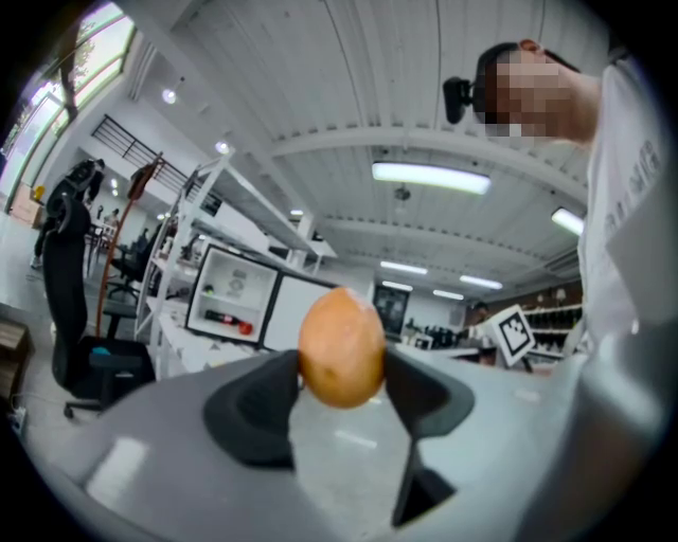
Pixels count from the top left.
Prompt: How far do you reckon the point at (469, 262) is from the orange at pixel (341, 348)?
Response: 466.6 centimeters

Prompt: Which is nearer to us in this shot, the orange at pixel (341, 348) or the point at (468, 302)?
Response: The orange at pixel (341, 348)

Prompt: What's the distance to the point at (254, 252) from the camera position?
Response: 149.6 centimeters

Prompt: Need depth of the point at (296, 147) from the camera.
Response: 155.1 centimeters

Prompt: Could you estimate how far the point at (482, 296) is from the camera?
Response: 497.7 centimeters

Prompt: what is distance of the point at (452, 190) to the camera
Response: 172.6 centimeters

